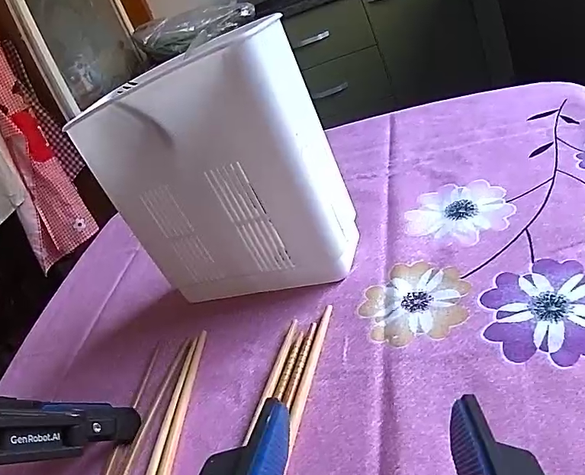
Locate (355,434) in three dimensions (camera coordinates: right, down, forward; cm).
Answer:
(2.7, 8.8, 19.7)

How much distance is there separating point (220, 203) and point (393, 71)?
1664mm

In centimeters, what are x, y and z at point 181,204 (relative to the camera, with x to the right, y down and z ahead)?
(-6.8, -2.1, 28.1)

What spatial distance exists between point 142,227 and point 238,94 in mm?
126

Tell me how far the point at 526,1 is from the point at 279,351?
4.448 ft

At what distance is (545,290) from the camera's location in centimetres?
21.5

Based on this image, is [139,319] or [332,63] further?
[332,63]

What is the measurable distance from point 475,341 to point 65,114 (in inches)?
51.19

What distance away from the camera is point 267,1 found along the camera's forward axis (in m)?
1.872

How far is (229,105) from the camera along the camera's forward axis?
0.753 feet

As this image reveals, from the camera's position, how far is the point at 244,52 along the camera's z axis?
0.212m

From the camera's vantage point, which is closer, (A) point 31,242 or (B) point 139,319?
(B) point 139,319

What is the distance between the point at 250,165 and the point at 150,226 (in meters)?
0.093

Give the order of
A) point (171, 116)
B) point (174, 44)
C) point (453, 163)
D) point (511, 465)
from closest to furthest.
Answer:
point (511, 465) < point (171, 116) < point (453, 163) < point (174, 44)

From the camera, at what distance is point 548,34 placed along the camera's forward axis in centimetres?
110.7

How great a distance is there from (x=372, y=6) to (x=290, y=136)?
1626 mm

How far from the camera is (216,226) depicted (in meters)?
0.285

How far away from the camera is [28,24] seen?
41.44 inches

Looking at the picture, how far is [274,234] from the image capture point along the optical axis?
0.279 metres

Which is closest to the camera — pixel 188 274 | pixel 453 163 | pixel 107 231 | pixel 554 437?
pixel 554 437

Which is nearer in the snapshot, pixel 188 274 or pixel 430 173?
pixel 188 274

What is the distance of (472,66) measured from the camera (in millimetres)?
1726

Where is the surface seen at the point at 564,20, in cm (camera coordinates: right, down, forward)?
(67.0, -59.3, 97.8)
